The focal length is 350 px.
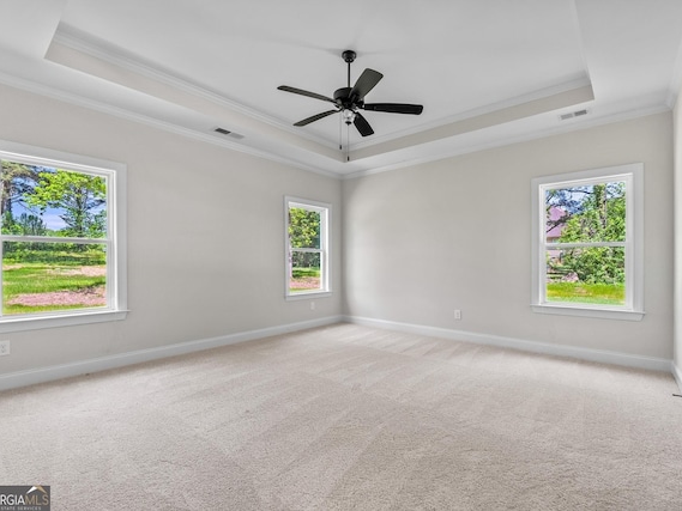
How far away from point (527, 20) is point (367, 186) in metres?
3.55

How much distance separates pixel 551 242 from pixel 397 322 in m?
2.46

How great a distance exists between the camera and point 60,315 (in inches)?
135

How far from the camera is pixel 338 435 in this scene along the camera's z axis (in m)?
2.26

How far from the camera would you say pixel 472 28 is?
8.76 ft

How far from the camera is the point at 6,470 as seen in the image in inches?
76.0

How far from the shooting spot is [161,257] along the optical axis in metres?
4.10

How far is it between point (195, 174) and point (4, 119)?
1676mm

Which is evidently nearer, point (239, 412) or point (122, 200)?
point (239, 412)

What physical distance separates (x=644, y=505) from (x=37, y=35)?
4.56m

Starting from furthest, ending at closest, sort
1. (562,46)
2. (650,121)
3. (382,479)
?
(650,121) → (562,46) → (382,479)

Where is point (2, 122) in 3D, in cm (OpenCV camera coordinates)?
(-287, -113, 314)

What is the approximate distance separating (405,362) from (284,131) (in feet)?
10.7

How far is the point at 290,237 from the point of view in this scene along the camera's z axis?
5.59 m

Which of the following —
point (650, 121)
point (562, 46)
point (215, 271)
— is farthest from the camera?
point (215, 271)

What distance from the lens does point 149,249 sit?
400cm

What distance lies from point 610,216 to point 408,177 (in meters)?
2.65

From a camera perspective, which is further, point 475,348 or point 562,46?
point 475,348

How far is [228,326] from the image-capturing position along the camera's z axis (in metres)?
4.71

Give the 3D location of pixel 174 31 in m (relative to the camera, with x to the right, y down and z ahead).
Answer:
(-1.29, -1.75, 2.82)

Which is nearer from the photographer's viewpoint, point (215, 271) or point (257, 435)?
point (257, 435)

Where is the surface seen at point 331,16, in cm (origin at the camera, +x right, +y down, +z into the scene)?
(-7, -176, 259)

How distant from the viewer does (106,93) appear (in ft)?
11.2
